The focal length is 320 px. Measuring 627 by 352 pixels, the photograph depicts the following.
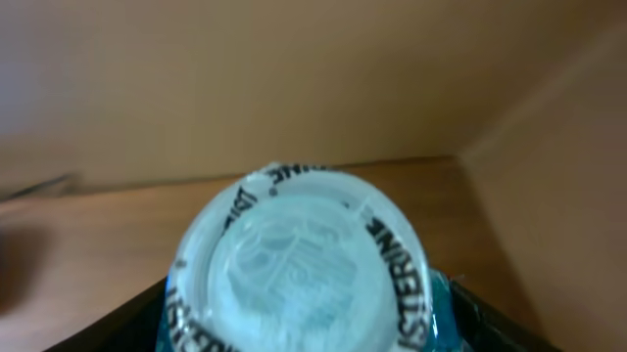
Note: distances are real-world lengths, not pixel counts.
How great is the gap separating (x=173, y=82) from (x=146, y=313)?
1.010 ft

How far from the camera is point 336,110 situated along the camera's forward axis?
0.440m

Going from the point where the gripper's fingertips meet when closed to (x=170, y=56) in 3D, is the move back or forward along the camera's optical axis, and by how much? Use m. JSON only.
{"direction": "forward", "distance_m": 0.208}

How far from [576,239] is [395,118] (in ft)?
1.028

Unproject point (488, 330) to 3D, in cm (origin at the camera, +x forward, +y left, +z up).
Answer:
(6.6, -3.7, -3.2)

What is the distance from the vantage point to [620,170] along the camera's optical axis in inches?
15.50

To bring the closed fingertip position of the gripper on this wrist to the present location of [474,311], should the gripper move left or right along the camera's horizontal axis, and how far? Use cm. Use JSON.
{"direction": "right", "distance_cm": 3.7}

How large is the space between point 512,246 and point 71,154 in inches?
27.15

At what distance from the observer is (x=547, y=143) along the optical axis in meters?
0.470

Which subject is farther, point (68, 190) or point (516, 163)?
point (516, 163)

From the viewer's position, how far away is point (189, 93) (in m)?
0.349

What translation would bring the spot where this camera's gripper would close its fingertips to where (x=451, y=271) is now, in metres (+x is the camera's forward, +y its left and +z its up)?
(0.435, -0.236, -0.126)

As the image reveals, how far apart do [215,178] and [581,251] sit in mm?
558

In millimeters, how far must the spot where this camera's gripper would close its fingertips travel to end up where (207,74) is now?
298

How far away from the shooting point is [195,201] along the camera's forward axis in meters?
0.493

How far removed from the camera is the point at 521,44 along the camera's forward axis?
1.338ft

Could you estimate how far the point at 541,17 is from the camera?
0.375 metres

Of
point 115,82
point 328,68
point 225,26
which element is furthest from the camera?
point 328,68

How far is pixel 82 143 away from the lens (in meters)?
0.375

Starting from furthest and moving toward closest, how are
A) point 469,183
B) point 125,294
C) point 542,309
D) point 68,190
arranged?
point 469,183 > point 542,309 > point 68,190 > point 125,294

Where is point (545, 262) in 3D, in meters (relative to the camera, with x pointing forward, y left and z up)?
(0.505, -0.377, -0.140)

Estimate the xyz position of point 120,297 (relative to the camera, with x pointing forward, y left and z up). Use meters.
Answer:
(0.409, 0.246, -0.159)

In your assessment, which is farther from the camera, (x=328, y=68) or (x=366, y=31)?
(x=328, y=68)

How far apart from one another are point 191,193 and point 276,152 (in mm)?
149

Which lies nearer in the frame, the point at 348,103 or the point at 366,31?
the point at 366,31

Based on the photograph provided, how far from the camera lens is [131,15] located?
261 mm

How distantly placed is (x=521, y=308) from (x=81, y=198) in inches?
28.17
